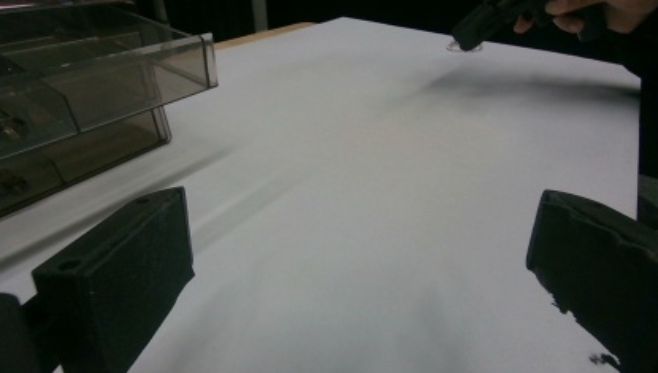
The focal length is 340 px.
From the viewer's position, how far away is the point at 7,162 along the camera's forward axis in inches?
7.79

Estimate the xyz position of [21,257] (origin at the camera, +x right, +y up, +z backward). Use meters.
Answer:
(-0.164, -0.038, -0.179)

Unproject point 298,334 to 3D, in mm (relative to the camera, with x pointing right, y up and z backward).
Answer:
(-13, -64, -149)

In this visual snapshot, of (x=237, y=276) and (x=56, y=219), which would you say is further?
(x=56, y=219)

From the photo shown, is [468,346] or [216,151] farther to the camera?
[216,151]

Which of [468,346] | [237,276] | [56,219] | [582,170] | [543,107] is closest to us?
[468,346]

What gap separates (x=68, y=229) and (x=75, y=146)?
0.06 meters

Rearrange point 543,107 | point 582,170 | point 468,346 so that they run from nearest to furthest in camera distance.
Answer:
point 468,346 → point 582,170 → point 543,107

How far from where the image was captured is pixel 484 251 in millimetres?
193

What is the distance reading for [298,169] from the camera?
0.837 ft

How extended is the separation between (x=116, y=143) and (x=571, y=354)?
0.964ft

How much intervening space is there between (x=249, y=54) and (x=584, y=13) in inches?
15.53

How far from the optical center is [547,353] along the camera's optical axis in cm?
14.6

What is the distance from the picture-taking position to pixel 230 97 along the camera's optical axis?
0.36 m

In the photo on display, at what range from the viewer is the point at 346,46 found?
1.748 ft

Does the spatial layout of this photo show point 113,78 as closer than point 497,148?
Yes

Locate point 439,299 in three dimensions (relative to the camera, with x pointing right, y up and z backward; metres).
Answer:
(0.054, -0.055, -0.166)

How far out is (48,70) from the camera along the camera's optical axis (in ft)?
0.46

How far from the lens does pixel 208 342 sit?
0.477 ft

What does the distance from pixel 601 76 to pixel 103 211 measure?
574 millimetres

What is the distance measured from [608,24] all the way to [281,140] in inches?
13.75

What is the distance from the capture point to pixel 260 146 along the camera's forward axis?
28.0 cm

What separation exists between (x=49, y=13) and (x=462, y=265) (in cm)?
34.1
